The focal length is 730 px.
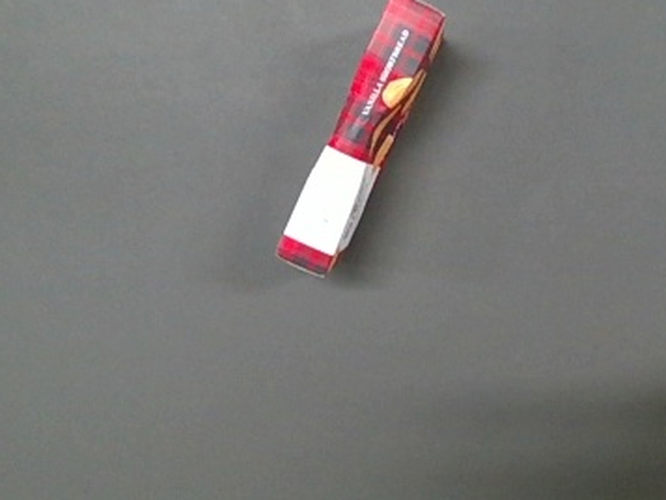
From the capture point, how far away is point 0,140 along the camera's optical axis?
2.185 ft

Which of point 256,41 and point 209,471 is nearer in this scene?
point 256,41

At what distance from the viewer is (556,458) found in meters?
0.64

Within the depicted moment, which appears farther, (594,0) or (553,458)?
(553,458)

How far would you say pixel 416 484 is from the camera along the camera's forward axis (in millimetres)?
655

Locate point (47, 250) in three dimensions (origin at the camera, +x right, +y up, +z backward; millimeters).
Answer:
(-253, -2, -672)

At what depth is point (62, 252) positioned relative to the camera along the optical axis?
2.200 feet

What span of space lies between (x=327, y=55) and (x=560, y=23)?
0.650 ft

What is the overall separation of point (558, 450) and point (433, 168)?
0.28 metres

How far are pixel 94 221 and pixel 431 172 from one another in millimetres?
301

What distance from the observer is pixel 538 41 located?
23.84 inches

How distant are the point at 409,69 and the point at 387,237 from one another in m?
0.17

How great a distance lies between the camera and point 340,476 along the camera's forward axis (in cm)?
66.3

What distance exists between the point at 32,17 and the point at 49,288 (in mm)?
233

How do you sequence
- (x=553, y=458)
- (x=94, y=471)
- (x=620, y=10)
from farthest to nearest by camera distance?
(x=94, y=471)
(x=553, y=458)
(x=620, y=10)

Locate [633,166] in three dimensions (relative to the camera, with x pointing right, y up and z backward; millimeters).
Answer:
(259, 72, -606)

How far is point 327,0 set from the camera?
62.2cm

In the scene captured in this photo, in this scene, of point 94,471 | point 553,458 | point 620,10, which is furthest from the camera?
point 94,471

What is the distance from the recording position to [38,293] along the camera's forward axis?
67.7 centimetres

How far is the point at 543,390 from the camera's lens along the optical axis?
0.63m

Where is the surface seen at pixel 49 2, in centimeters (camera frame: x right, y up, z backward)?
(-23.9, 20.9, -64.9)

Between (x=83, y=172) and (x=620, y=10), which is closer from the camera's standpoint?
(x=620, y=10)

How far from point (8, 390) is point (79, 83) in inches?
11.35
